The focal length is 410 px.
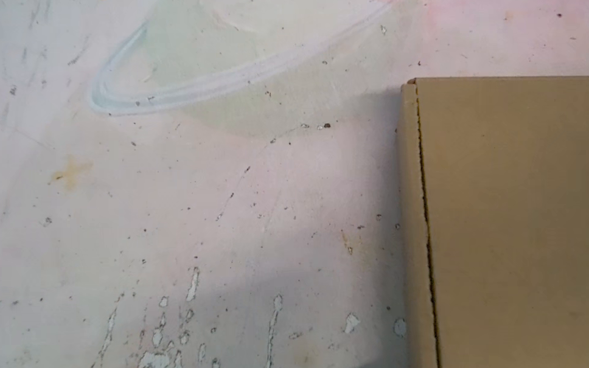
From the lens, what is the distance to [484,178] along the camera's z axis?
17.7cm

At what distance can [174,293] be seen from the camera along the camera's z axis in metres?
0.217

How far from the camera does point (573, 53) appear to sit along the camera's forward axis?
0.252 metres

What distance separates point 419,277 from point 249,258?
0.306 ft

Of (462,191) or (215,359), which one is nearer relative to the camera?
(462,191)

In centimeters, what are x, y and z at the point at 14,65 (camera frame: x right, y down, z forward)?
(-20.0, -8.0, 30.5)

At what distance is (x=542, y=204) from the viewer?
16.9 cm

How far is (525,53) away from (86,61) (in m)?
0.299

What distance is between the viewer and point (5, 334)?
0.720 feet

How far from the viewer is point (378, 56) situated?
0.269 m

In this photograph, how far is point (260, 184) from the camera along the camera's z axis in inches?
9.37

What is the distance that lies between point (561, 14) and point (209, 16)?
0.813 ft

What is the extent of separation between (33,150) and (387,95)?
0.741 ft

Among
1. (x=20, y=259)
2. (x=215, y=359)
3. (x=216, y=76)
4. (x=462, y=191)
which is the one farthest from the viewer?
(x=216, y=76)

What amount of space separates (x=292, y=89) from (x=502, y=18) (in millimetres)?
152

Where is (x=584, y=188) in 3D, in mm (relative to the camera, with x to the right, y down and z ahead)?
(126, 2, 170)

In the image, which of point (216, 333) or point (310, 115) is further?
point (310, 115)

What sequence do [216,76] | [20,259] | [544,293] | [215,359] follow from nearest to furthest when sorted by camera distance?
[544,293]
[215,359]
[20,259]
[216,76]

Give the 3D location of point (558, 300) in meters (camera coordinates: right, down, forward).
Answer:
(0.102, 0.042, 0.151)

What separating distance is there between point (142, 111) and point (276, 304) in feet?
0.492

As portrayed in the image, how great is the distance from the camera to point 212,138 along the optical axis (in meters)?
0.256

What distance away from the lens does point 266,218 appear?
0.229 m
